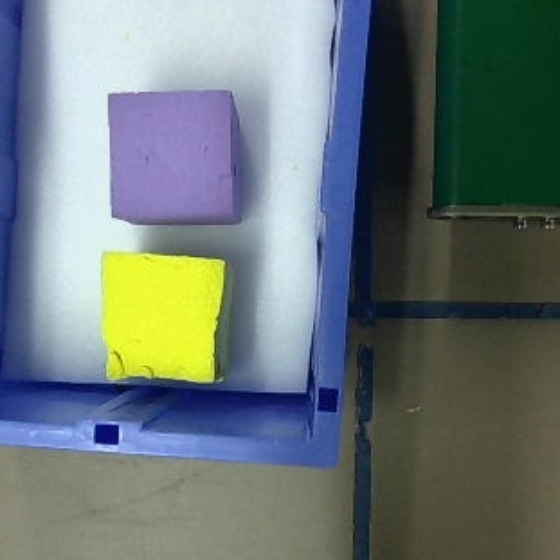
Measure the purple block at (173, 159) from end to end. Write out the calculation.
Real span ≈ 6.4 cm
Edge pixels: (173, 92), (173, 224)
Span in pixels = 224 - 92 = 132 px
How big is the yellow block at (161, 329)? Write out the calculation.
Real span ≈ 6.2 cm
Edge pixels: (159, 379), (164, 255)
Span in pixels = √((164 - 159)² + (379 - 255)²) = 124 px
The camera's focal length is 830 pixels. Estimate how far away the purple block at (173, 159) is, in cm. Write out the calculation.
Distance = focal length × real span / span in pixels = 830 × 6.4 / 132 = 40.2 cm
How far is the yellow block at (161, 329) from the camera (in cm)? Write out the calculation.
Distance = focal length × real span / span in pixels = 830 × 6.2 / 124 = 41.5 cm
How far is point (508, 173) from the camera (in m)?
0.418
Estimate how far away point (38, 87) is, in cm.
46.6
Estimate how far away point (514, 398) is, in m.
0.496
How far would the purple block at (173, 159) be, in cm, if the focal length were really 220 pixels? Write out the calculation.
Distance = focal length × real span / span in pixels = 220 × 6.4 / 132 = 10.7 cm
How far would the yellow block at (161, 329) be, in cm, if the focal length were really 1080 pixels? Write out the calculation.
Distance = focal length × real span / span in pixels = 1080 × 6.2 / 124 = 54.0 cm
